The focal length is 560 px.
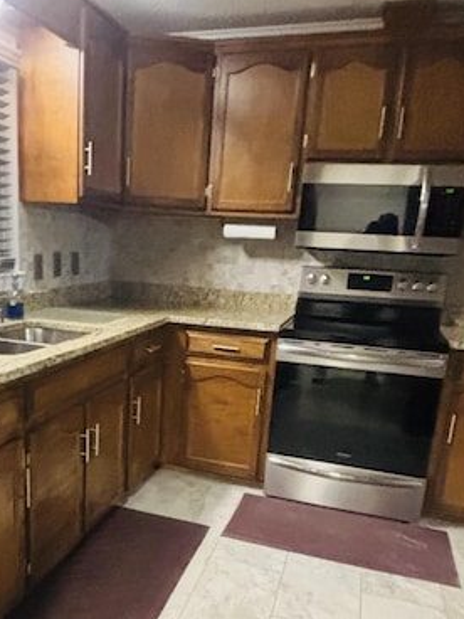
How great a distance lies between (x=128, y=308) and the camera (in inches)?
132

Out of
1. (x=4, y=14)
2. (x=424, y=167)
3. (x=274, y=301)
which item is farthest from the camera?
(x=274, y=301)

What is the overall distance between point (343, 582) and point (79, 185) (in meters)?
2.12

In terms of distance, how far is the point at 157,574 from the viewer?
7.03 ft

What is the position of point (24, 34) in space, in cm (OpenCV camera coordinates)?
(-97, -122, 267)

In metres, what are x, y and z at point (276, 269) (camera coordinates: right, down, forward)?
(0.23, -0.20, 3.50)

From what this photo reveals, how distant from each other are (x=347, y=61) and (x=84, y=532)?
8.32 ft

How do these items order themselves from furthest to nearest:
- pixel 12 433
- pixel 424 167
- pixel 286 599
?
1. pixel 424 167
2. pixel 286 599
3. pixel 12 433

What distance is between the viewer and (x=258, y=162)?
3.16 m

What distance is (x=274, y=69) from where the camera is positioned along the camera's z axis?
10.2 ft

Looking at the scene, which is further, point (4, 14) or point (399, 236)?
point (399, 236)

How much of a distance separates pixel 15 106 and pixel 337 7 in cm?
158

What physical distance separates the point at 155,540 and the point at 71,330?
1.02 meters

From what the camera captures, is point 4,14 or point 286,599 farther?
point 4,14

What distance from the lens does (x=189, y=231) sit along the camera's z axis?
11.8 feet

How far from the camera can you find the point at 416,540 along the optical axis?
266cm

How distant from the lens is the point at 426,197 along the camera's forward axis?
2900 millimetres

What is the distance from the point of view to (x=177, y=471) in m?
3.18

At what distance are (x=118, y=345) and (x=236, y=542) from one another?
3.43 feet

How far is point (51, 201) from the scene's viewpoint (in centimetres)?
276

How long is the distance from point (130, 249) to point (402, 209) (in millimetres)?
1630

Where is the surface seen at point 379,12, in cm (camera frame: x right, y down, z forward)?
(66, -137, 308)
